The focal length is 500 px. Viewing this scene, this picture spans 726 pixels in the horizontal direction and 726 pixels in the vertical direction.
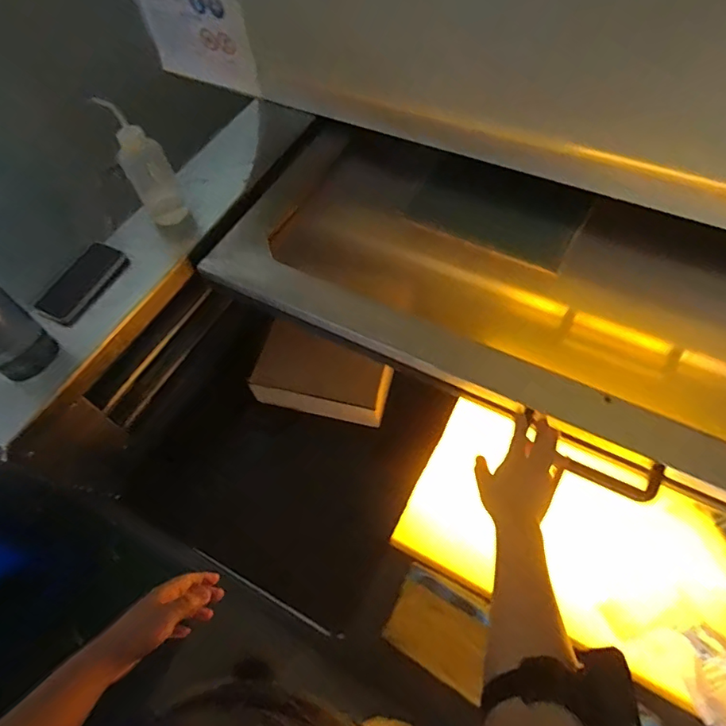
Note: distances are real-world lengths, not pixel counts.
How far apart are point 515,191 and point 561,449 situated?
0.554 meters

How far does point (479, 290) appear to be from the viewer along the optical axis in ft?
2.903

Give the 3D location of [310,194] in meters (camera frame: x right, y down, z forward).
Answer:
(-0.102, -0.326, 0.959)

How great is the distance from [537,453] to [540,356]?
0.279 meters

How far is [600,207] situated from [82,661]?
1002 millimetres

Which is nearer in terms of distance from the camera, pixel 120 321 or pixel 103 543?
pixel 120 321

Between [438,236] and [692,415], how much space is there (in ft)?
1.676

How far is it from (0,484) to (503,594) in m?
1.197

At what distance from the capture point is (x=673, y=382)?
2.633 feet

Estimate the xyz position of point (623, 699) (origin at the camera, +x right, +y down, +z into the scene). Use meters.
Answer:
(0.198, 0.256, 0.378)

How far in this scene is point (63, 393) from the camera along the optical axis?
2.401 ft

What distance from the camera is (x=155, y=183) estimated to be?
852 mm

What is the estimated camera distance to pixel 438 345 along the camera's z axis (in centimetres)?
88.8

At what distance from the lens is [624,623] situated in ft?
2.448

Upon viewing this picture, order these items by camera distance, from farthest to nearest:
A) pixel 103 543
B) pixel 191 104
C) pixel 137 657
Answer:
pixel 103 543
pixel 191 104
pixel 137 657

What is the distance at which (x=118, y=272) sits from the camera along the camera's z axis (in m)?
0.840

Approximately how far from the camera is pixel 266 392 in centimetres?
96.6

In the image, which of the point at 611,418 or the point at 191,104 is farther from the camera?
the point at 191,104

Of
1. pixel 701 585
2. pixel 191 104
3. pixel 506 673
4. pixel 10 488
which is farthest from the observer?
pixel 10 488

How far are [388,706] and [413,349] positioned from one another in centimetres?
56.7

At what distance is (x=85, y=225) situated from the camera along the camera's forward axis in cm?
138.9

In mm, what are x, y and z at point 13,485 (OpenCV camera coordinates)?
(-829, 292, 1180)

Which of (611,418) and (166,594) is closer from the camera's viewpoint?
(166,594)
